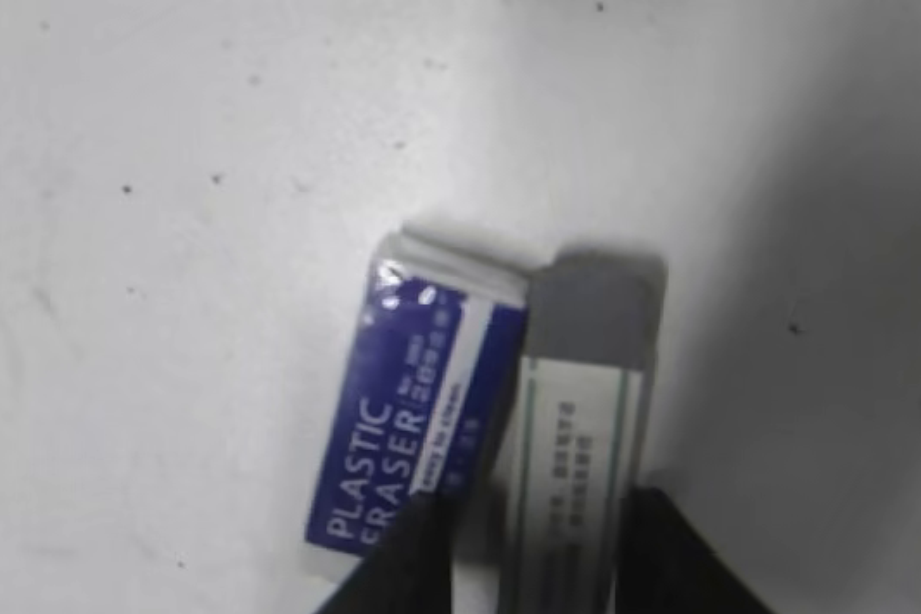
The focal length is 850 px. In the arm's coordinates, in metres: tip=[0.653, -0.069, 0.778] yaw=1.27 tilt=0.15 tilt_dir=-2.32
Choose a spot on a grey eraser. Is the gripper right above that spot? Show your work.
Grey eraser: at (572, 478)
Spot straight below the gripper: (536, 561)
Error right in the picture ≈ 0.006 m
Error up in the picture ≈ 0.019 m
Picture right, in the arm's axes = (cos(yaw), sin(yaw)) = (cos(1.27), sin(1.27)) = (0.296, 0.955)
Picture up, in the arm's axes = (-sin(yaw), cos(yaw)) = (-0.955, 0.296)
Move = error right × picture right + error up × picture up = 0.006 × (0.296, 0.955) + 0.019 × (-0.955, 0.296) = (-0.016, 0.011) m
New position = tip + move = (0.653, -0.069) + (-0.016, 0.011) = (0.637, -0.058) m
Length of the move = √((-0.016)² + 0.011²) = 0.019 m
Lined up (within 0.02 m)? 0.019 < 0.02, so yes
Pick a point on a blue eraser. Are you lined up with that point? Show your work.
Blue eraser: at (413, 426)
Spot straight below the gripper: (536, 561)
Error right in the picture ≈ -0.015 m
Error up in the picture ≈ 0.024 m
Picture right, in the arm's axes = (cos(yaw), sin(yaw)) = (cos(1.27), sin(1.27)) = (0.296, 0.955)
Picture up, in the arm's axes = (-sin(yaw), cos(yaw)) = (-0.955, 0.296)
Move = error right × picture right + error up × picture up = -0.015 × (0.296, 0.955) + 0.024 × (-0.955, 0.296) = (-0.027, -0.007) m
New position = tip + move = (0.653, -0.069) + (-0.027, -0.007) = (0.626, -0.076) m
Length of the move = √((-0.027)² + (-0.007)²) = 0.028 m
Lined up (within 0.02 m)? 0.028 ≥ 0.02, so no
